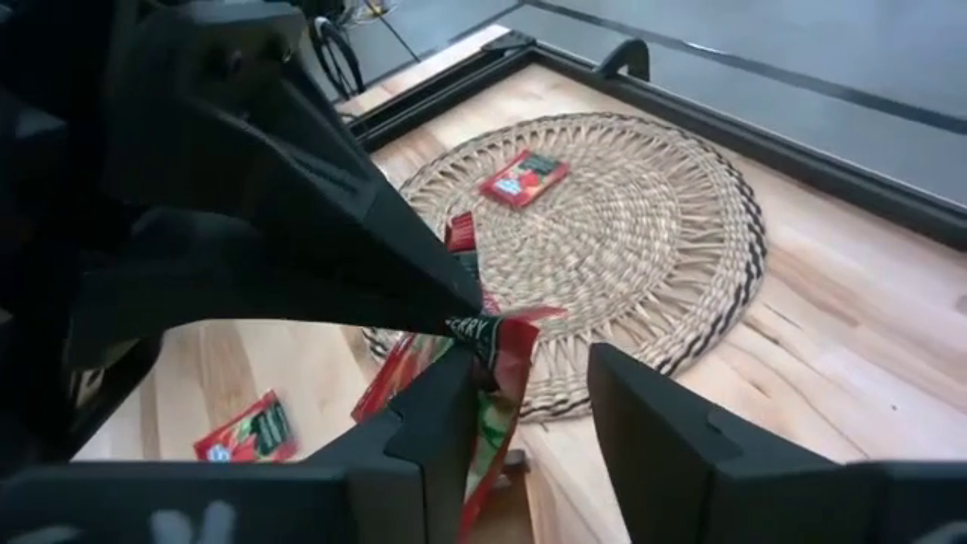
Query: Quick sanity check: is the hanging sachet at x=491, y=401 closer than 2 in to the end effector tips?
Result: Yes
